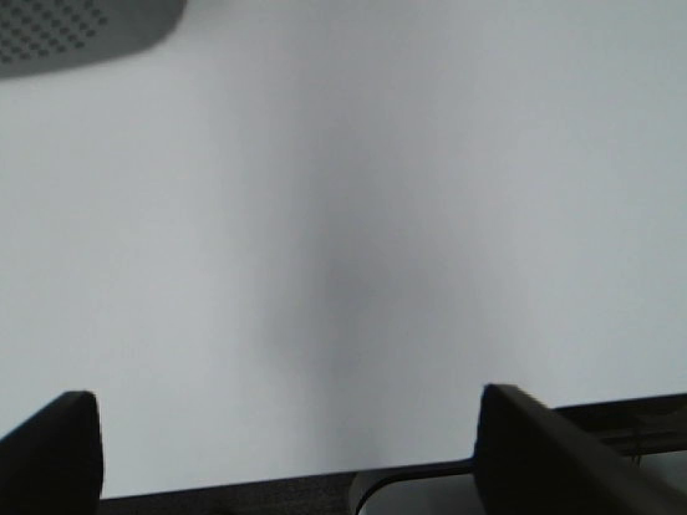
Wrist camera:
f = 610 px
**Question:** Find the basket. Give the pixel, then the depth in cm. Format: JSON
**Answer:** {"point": [28, 32], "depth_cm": 31}

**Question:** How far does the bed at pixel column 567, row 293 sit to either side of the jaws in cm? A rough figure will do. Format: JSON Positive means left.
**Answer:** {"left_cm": null}

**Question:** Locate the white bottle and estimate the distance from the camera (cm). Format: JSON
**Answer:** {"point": null, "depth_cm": null}

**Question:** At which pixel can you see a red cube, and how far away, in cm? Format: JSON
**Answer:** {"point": null, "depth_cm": null}

